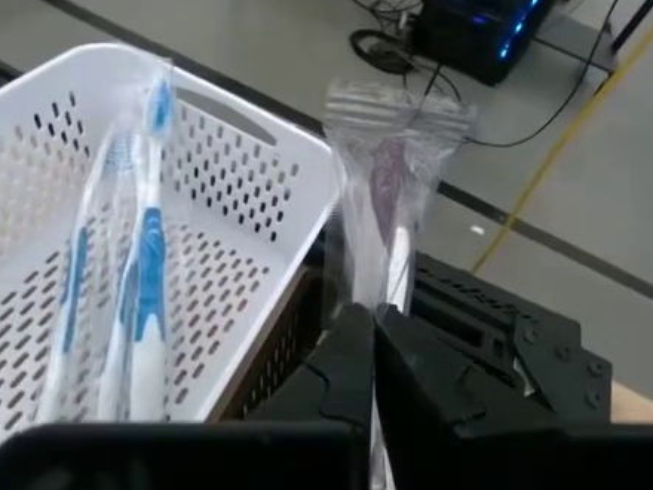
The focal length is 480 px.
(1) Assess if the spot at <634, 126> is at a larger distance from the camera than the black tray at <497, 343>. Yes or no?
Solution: Yes
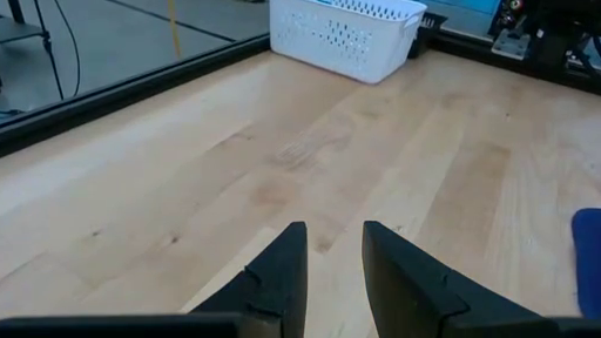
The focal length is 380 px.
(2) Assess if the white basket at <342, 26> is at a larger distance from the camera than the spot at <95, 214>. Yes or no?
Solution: Yes
